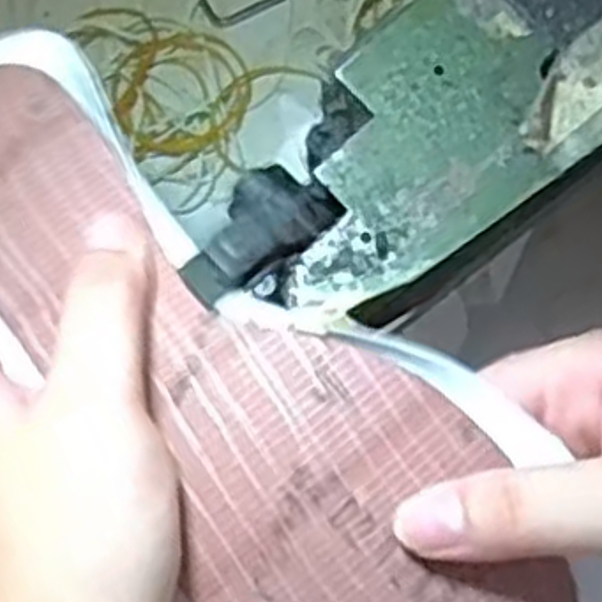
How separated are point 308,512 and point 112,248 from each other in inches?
3.40

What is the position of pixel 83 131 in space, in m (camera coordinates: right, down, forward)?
(-0.063, -0.049, 0.326)

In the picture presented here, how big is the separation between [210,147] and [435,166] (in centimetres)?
20.7

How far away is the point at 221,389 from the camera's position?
0.29 m

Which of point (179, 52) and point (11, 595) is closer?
point (11, 595)

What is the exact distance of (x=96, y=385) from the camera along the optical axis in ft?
0.90

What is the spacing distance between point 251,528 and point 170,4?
30.3 cm

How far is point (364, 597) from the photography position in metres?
0.29

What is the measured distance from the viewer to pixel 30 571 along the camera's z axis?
0.853 feet

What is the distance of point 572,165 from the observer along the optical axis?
31.2 cm

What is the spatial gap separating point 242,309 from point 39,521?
7.5cm

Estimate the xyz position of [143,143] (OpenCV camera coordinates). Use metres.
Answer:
(-0.070, -0.071, 0.503)

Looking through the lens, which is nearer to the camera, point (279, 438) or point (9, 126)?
point (279, 438)

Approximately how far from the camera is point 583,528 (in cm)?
26.7

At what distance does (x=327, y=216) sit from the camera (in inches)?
12.47

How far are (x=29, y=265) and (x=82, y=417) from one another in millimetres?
62

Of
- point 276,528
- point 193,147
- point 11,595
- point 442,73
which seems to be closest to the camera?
point 11,595

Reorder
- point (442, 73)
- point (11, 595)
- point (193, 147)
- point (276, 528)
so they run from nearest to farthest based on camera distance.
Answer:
point (11, 595)
point (276, 528)
point (442, 73)
point (193, 147)

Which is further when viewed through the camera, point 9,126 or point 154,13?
point 154,13

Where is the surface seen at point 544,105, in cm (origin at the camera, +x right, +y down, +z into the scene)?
(6.9, -5.6, 31.4)

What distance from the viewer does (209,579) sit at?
0.946ft

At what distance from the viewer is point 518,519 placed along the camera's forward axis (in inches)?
10.66

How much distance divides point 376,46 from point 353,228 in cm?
5.5
